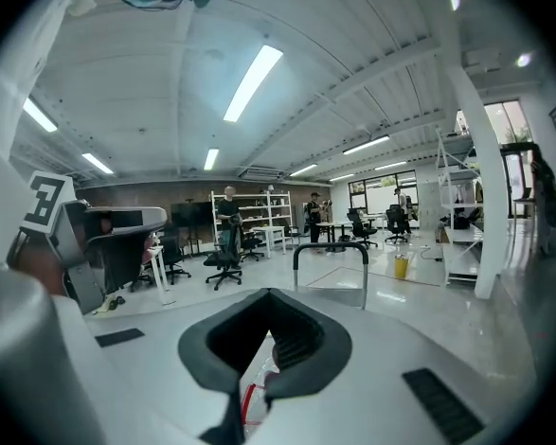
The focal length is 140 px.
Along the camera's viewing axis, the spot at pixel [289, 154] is three hundred ninety-seven centimetres out.
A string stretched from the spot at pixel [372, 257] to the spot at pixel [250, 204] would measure three hundred ninety-five centimetres.
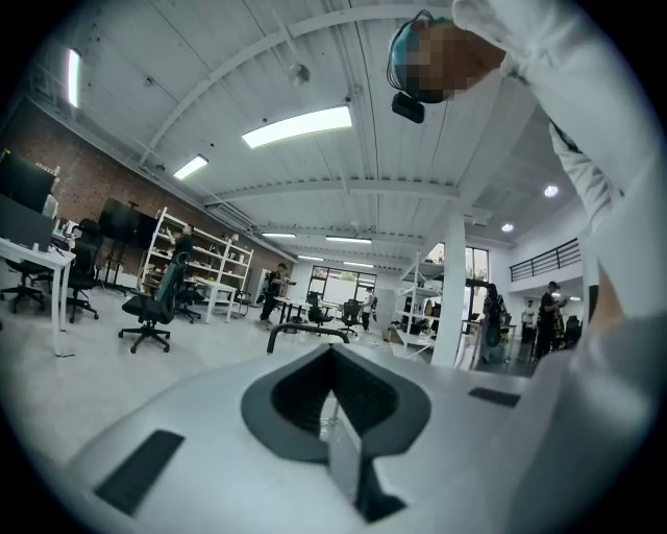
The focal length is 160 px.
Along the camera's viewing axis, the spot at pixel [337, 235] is four hundred seventeen centimetres out.
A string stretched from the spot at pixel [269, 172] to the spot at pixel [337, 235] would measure two hundred twenty-nine centimetres.
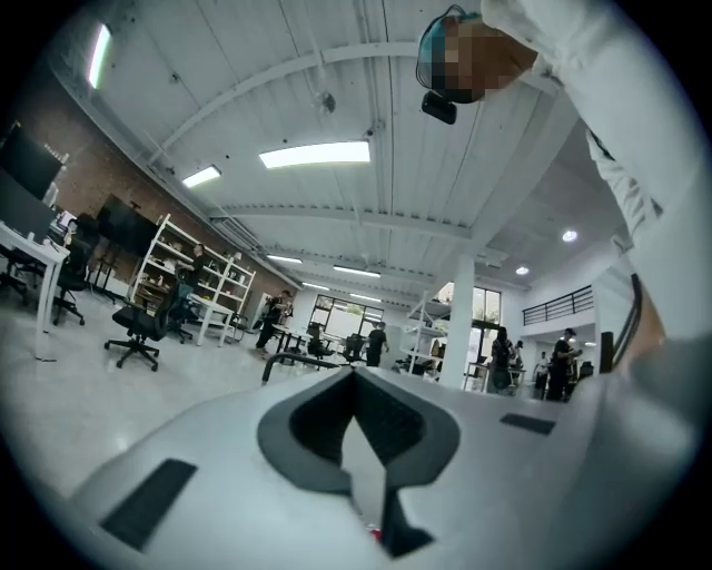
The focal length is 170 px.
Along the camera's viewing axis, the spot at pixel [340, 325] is five hundred seven centimetres out.
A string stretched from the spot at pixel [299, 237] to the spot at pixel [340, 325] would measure two hundred eighty-three centimetres.
